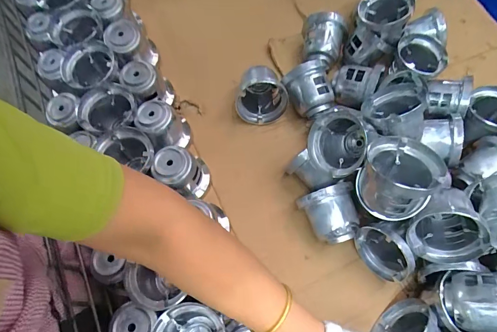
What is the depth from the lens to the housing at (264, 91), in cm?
56.3
